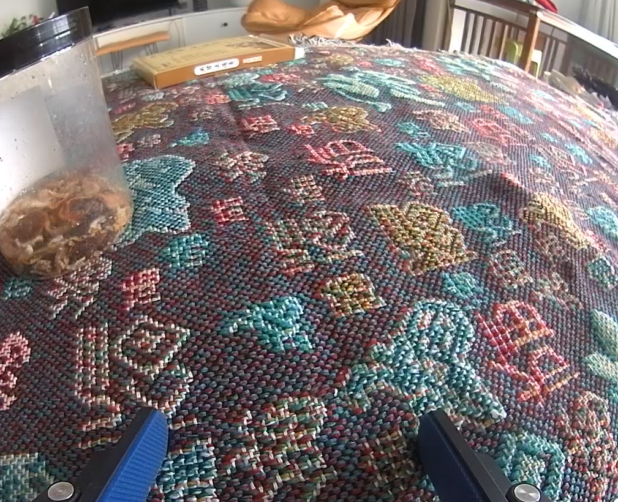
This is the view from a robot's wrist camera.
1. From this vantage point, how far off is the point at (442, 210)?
~0.200 m
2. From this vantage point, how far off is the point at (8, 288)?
~0.152 m
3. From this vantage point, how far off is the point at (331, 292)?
~0.153 m
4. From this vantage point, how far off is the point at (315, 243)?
~0.175 m
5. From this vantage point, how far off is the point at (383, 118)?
~0.299 m
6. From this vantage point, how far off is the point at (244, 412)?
~0.113 m
